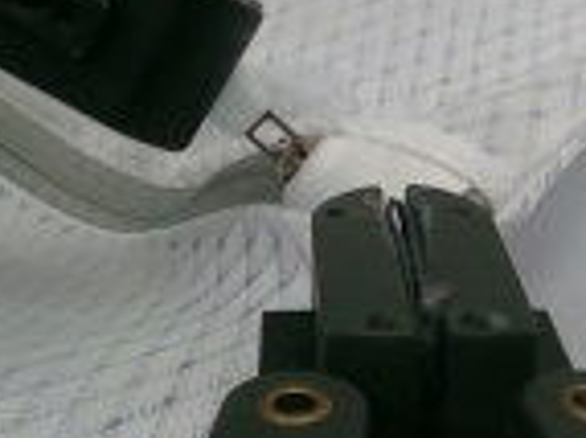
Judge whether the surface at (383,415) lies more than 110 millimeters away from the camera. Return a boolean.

False

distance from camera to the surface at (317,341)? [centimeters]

8.4 centimeters

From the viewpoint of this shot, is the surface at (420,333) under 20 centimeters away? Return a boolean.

True

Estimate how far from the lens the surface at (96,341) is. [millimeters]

158 millimeters

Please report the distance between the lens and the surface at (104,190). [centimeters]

18.3 centimeters

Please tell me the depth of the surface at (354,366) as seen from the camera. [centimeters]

7.9 centimeters

